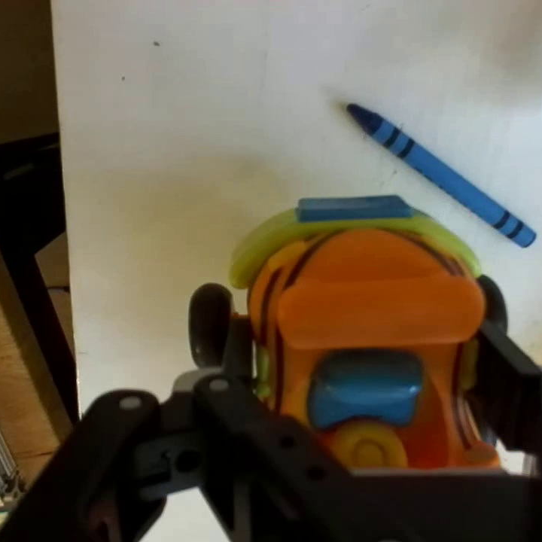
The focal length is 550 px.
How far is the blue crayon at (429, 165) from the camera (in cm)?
20.6
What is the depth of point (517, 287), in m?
0.22
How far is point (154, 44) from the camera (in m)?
0.19
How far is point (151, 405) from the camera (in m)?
0.11
